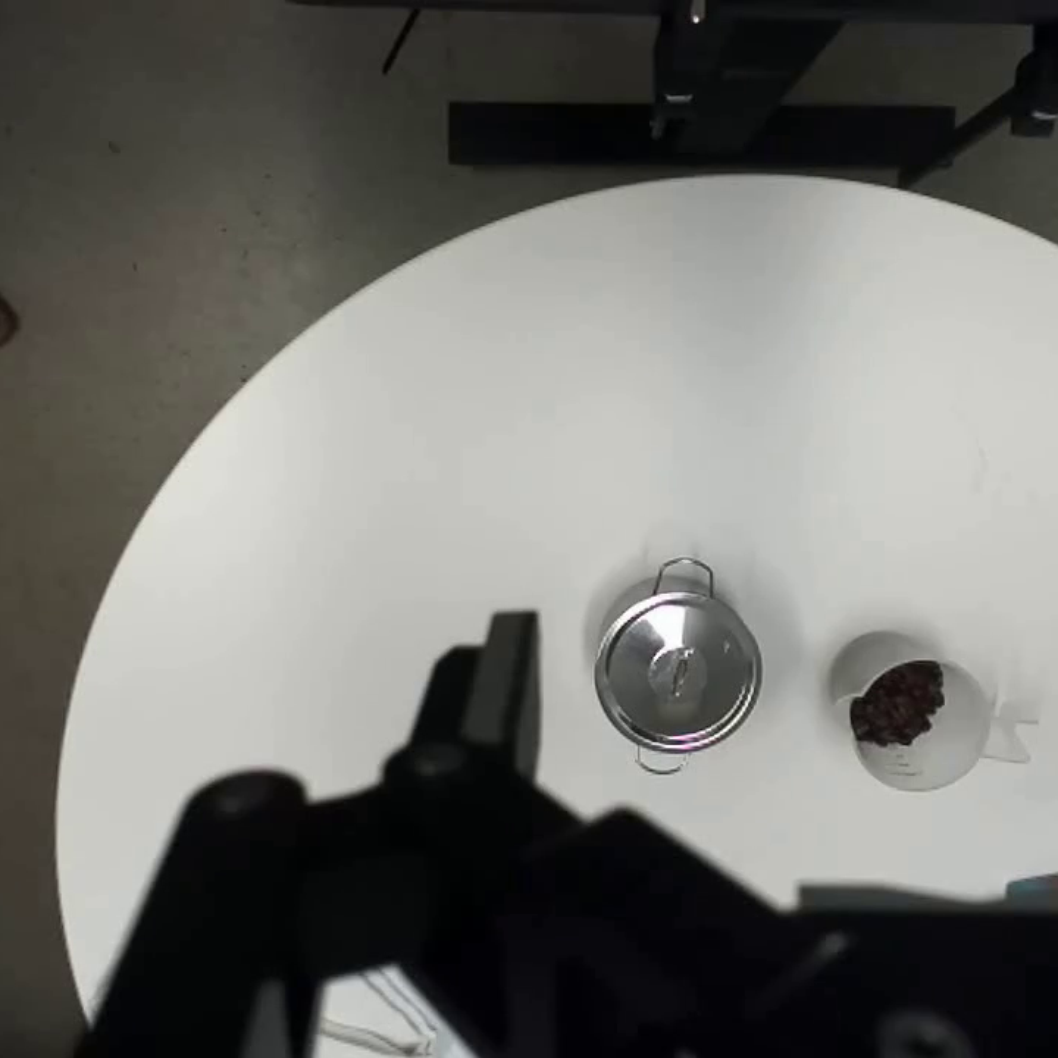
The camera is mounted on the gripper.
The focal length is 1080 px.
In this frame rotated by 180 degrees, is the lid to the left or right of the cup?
right
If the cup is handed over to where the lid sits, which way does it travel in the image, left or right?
left
